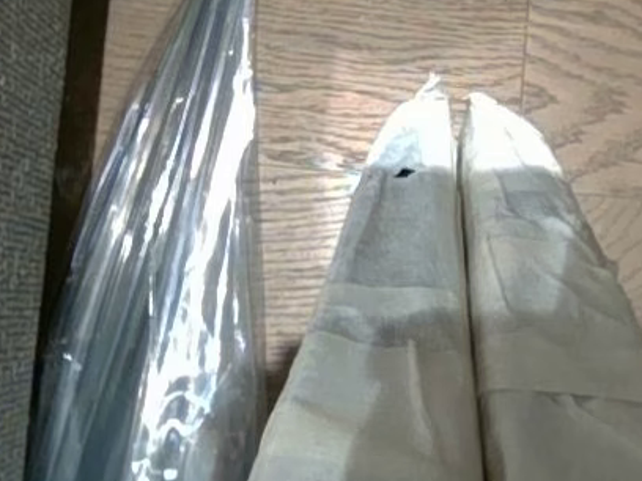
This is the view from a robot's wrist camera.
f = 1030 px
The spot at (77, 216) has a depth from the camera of 63.6 cm.
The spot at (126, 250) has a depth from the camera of 61.3 cm.
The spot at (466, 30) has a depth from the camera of 63.8 cm.
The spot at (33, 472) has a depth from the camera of 56.9 cm.
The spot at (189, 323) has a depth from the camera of 59.4 cm.
